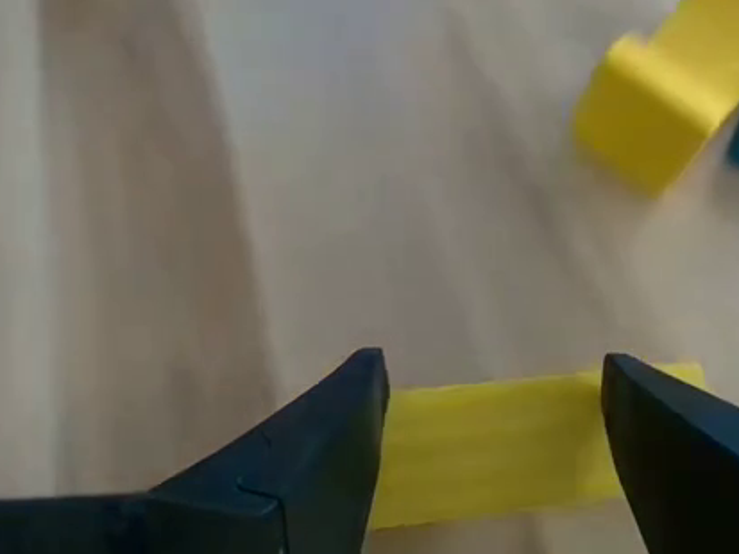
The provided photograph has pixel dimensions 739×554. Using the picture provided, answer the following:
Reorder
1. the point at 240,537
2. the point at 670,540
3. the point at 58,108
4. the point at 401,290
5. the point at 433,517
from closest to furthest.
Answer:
the point at 240,537
the point at 670,540
the point at 433,517
the point at 401,290
the point at 58,108

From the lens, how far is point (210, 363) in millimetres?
120

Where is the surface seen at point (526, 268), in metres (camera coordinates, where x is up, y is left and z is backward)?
(0.002, -0.035, -0.124)

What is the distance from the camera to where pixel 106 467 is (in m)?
0.114

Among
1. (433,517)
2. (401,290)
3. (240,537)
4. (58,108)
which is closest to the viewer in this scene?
(240,537)

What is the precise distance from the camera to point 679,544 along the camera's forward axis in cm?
7.4

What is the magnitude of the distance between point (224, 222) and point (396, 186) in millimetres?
38

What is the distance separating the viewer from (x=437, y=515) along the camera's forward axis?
3.99 inches

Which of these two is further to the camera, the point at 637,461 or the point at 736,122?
the point at 736,122

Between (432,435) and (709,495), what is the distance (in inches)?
1.95

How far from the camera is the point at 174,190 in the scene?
0.135 meters

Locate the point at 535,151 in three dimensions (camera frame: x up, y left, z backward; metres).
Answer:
(0.030, -0.040, -0.135)

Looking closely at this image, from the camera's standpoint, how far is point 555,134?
13.7 centimetres

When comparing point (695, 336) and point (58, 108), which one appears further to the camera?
point (58, 108)

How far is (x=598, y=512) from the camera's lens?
4.16 inches

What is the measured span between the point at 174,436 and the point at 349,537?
1.80 inches

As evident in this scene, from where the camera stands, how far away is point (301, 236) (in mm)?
130

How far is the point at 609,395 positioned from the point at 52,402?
0.341ft

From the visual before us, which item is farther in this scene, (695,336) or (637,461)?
(695,336)

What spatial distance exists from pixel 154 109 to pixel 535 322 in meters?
0.101

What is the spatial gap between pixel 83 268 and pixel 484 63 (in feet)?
0.340

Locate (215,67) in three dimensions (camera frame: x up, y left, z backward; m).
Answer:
(0.051, 0.037, -0.148)

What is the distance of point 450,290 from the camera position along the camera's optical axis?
0.405 feet
